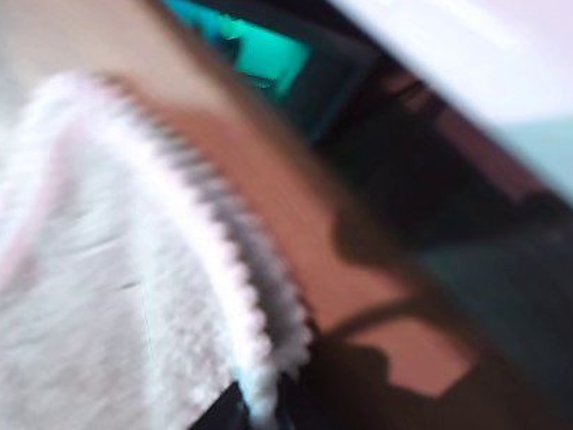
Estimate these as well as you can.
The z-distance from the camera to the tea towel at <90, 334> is 17.2 centimeters.
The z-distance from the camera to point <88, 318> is 17.3 centimeters.
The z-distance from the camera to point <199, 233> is 14.0 centimeters.
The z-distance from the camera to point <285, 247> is 14.7 centimeters.
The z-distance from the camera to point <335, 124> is 14.1 centimeters.
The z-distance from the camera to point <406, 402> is 13.0 centimeters.
